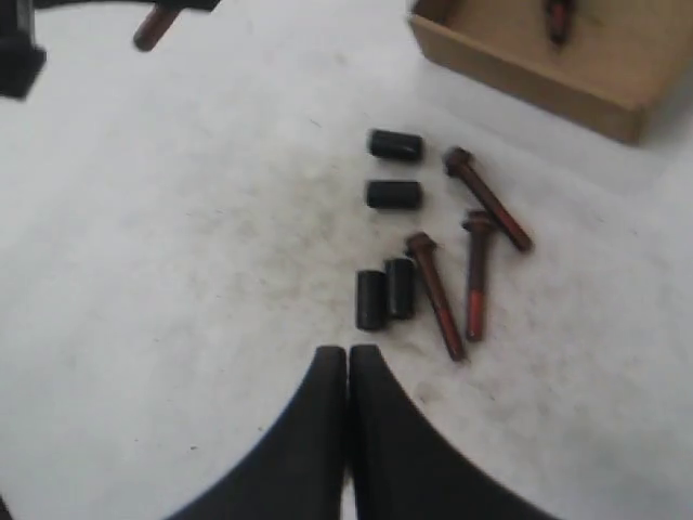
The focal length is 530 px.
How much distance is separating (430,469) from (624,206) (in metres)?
0.28

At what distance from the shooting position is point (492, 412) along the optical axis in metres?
0.29

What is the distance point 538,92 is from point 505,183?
0.06m

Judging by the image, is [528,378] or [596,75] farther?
[596,75]

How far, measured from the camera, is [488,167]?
338 mm

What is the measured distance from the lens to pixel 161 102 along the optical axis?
45.3 cm

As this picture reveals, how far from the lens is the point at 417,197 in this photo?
33.2 centimetres

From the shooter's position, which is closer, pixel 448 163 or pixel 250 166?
pixel 448 163

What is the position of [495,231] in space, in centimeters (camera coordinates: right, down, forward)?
(8.9, -0.3, 32.1)

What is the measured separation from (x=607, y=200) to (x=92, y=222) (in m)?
0.38

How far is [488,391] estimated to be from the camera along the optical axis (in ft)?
0.97

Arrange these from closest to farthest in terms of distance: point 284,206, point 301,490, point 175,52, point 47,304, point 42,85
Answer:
point 301,490
point 284,206
point 47,304
point 175,52
point 42,85

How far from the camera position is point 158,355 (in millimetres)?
372

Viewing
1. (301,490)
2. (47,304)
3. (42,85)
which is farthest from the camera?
(42,85)

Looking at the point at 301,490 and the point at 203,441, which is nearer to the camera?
the point at 301,490

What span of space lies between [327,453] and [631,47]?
0.34 metres

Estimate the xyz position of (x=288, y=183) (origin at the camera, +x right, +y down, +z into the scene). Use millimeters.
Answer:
(-42, -38, 384)

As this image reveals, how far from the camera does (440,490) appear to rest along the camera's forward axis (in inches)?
2.59

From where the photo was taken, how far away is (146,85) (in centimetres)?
46.6

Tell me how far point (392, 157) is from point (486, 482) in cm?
29.8

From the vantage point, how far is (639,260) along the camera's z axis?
0.29m

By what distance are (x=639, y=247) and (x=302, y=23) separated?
296mm

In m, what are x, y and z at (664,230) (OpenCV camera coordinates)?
(0.173, -0.004, 0.293)
